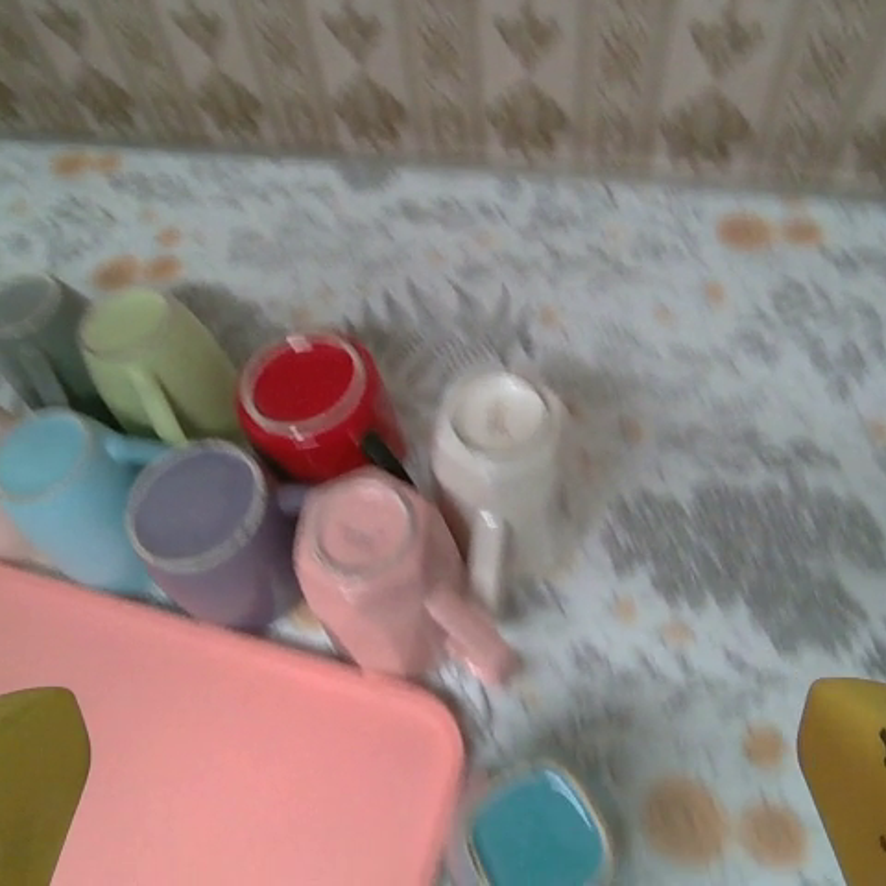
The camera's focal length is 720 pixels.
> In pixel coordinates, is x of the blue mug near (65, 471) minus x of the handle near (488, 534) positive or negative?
negative
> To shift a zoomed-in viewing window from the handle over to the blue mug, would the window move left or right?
left
